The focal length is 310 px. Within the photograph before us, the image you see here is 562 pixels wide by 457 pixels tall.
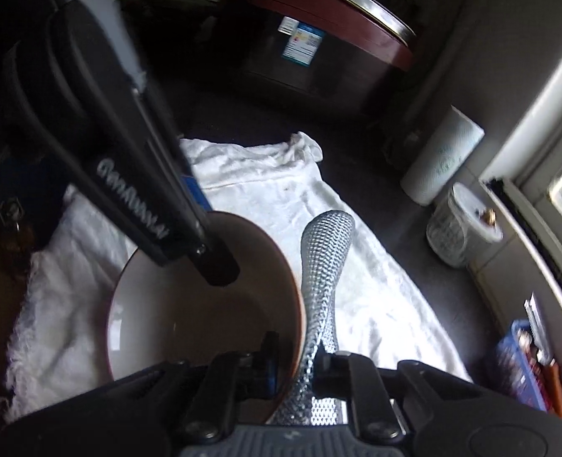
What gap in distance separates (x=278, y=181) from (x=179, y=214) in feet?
0.93

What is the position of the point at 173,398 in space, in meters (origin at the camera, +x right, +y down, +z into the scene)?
(-0.027, 0.041, 0.065)

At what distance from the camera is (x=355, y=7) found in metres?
0.39

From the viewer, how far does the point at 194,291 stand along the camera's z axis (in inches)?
6.09

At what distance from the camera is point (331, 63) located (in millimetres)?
462

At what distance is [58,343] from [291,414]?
0.15 metres

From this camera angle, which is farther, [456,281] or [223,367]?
[456,281]

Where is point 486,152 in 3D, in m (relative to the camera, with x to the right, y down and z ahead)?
(0.350, -0.143, 0.438)

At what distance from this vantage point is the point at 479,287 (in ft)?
1.31

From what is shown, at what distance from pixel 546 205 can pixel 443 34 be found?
0.43 meters

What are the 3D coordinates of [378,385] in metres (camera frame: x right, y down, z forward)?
(0.026, 0.042, 0.072)

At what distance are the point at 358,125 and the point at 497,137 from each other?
0.901 ft

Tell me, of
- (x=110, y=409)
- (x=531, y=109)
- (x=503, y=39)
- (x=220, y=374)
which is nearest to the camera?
(x=110, y=409)

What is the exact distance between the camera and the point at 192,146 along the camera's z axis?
1.116ft

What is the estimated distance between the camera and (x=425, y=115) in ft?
1.83

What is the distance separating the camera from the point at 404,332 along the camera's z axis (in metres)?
0.27

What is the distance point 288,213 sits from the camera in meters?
0.33

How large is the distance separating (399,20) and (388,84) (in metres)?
0.13

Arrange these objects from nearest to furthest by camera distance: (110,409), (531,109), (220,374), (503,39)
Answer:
(110,409)
(220,374)
(531,109)
(503,39)

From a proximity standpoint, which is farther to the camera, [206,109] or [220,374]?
[206,109]

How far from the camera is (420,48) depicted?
0.57 m

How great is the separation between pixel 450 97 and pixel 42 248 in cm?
66.8

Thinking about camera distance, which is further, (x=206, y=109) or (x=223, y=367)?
(x=206, y=109)
